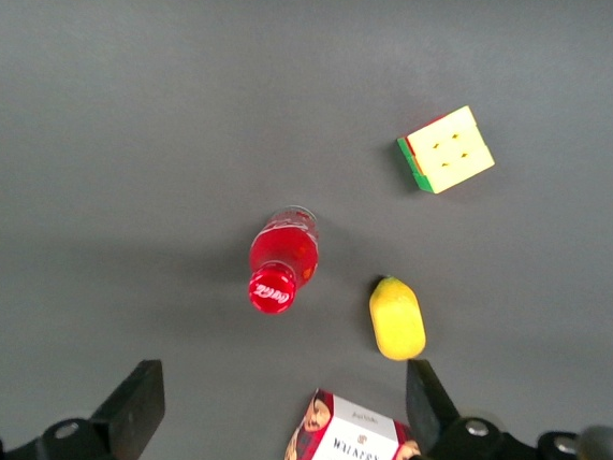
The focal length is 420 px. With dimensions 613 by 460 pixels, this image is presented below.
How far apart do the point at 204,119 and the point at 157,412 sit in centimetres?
32.7

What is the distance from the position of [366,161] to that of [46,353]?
408mm

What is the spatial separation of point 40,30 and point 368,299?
42.4 cm

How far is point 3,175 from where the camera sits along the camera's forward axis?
1.389 ft

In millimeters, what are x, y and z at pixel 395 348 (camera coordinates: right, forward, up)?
(86, 401, -115)

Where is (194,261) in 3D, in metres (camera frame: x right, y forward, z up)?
(-0.117, 0.436, -0.033)

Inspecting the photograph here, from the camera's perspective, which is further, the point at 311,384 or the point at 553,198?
the point at 311,384

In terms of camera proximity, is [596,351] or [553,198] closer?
[553,198]

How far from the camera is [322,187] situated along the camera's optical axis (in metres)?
0.420

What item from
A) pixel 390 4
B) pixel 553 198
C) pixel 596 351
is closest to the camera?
pixel 390 4

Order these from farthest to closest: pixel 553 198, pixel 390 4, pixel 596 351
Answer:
pixel 596 351, pixel 553 198, pixel 390 4

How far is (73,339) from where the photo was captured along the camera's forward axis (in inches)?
17.92

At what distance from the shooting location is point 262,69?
15.73 inches

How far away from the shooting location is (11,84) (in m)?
0.406

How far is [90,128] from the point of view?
41.3 centimetres

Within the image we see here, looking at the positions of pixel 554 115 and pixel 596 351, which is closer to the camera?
pixel 554 115

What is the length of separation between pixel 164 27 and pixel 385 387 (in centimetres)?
43.6

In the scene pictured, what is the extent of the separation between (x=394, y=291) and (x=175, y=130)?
0.268 meters

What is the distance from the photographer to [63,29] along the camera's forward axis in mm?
396

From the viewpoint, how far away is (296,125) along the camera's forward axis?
0.409 m

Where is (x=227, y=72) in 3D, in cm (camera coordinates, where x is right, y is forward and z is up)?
(-7.7, 40.1, 15.4)

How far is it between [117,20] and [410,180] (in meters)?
0.326

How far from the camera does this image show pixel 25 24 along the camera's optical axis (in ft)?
1.299
